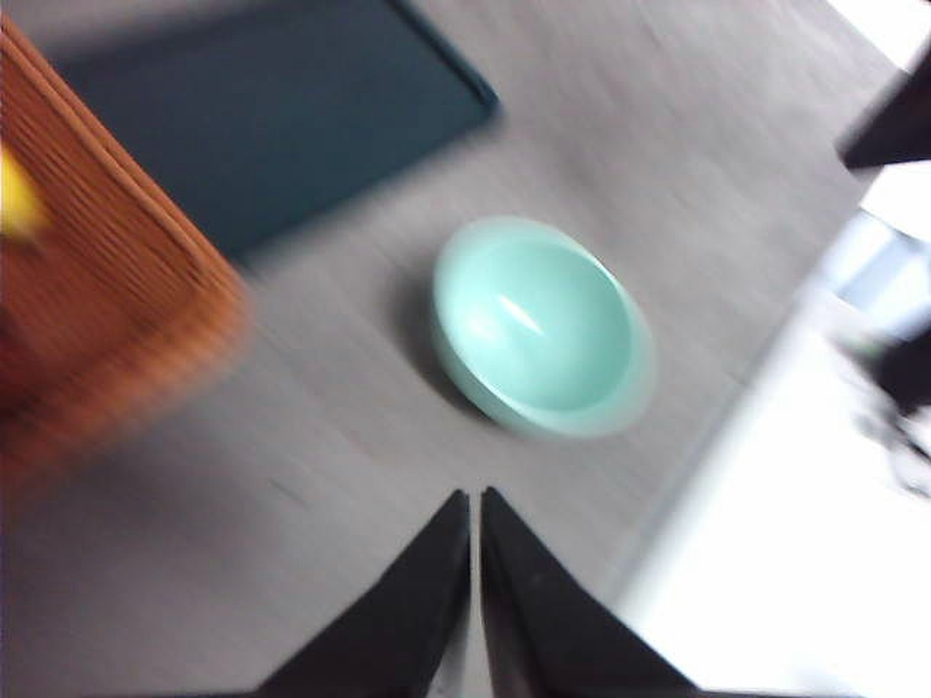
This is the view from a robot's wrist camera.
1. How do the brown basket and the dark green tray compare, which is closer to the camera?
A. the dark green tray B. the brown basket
B
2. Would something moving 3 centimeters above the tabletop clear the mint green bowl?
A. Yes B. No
B
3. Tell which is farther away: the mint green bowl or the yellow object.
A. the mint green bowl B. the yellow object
A
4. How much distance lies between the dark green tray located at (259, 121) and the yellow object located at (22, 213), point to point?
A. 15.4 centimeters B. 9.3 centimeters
A
